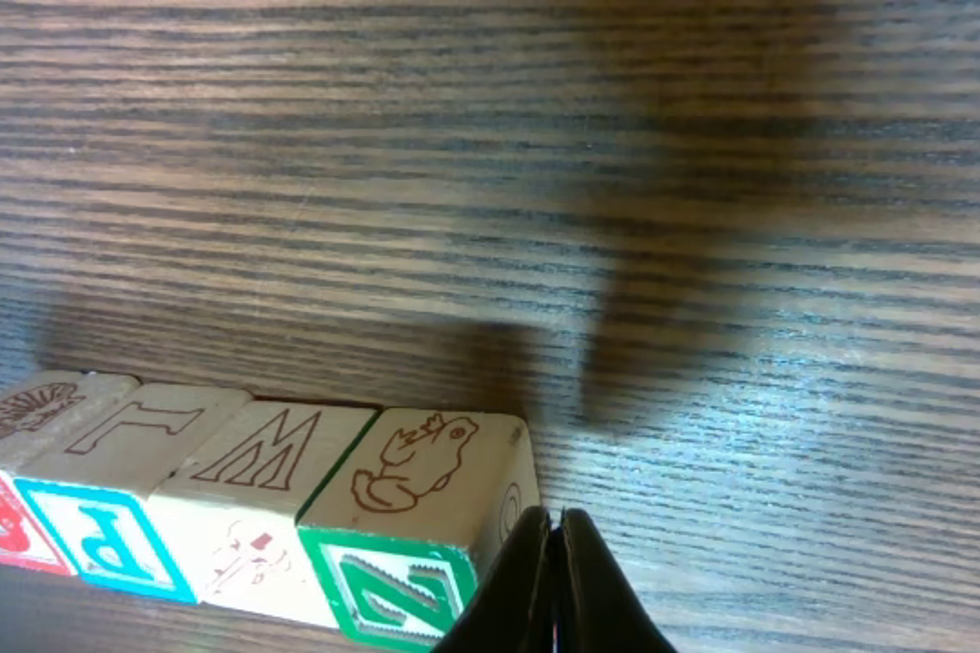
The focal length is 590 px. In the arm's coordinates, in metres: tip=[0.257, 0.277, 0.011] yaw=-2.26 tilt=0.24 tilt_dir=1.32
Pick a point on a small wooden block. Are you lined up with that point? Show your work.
Small wooden block: pixel (409, 517)
Where the gripper would land: (574, 457)
Gap right in the image ≈ -0.021 m
Gap up in the image ≈ 0.006 m (as if seen from straight overhead; perspective puts the point's pixel below the landing spot)
Image right, in the arm's axes = (cos(yaw), sin(yaw)) = (cos(-2.26), sin(-2.26)) = (-0.636, -0.772)
Image up, in the arm's axes = (-sin(yaw), cos(yaw)) = (0.772, -0.636)
Move = gap right · image right + gap up · image up = -0.021 · (-0.636, -0.772) + 0.006 · (0.772, -0.636) = (0.018, 0.012) m
Goal = tip + move = (0.257, 0.277) + (0.018, 0.012) = (0.275, 0.289) m
Distance to move = √(0.018² + 0.012²) = 0.022 m
Lined up (within 0.02 m)? 0.022 ≥ 0.02, so no
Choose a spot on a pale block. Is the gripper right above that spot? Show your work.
Pale block: pixel (88, 487)
Where the gripper would land: (574, 457)
Gap right in the image ≈ -0.081 m
Gap up in the image ≈ 0.001 m
Image right, in the arm's axes = (cos(yaw), sin(yaw)) = (cos(-2.26), sin(-2.26)) = (-0.636, -0.772)
Image up, in the arm's axes = (-sin(yaw), cos(yaw)) = (0.772, -0.636)
Move = gap right · image right + gap up · image up = -0.081 · (-0.636, -0.772) + 0.001 · (0.772, -0.636) = (0.052, 0.062) m
Goal = tip + move = (0.257, 0.277) + (0.052, 0.062) = (0.309, 0.339) m
Distance to move = √(0.052² + 0.062²) = 0.081 m
Lined up (within 0.02 m)? 0.081 ≥ 0.02, so no
